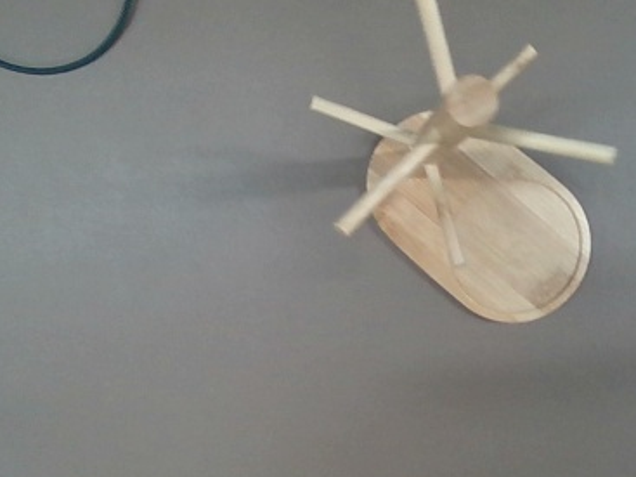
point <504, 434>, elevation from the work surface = 0.0 cm
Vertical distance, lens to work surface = 60.9 cm
